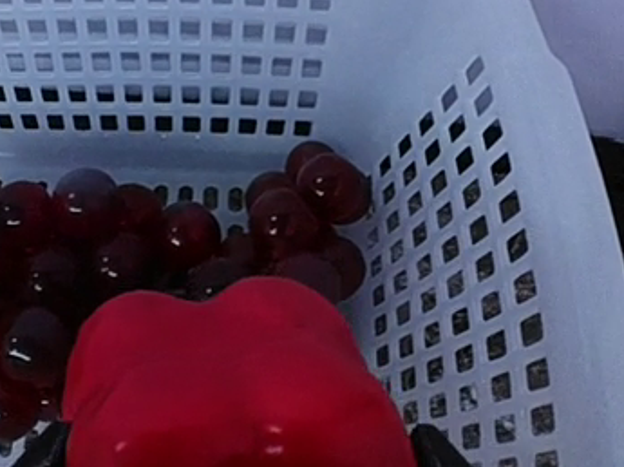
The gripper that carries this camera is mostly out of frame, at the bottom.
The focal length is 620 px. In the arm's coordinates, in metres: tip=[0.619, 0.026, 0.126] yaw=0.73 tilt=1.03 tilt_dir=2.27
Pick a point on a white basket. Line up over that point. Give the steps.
White basket: at (494, 250)
Where the gripper would land: (244, 457)
Offset right in the image ≈ 0.064 m
Offset up in the image ≈ 0.049 m
Image right, in the arm's axes = (cos(yaw), sin(yaw)) = (cos(0.73), sin(0.73)) = (0.745, 0.667)
Image up, in the arm's axes = (-sin(yaw), cos(yaw)) = (-0.667, 0.745)
Move = offset right × image right + offset up × image up = 0.064 × (0.745, 0.667) + 0.049 × (-0.667, 0.745) = (0.015, 0.079) m
Target = tip + move = (0.619, 0.026) + (0.015, 0.079) = (0.634, 0.105) m
Distance to move = √(0.015² + 0.079²) = 0.080 m
Lined up already (within 0.02 m)? 0.080 ≥ 0.02, so no
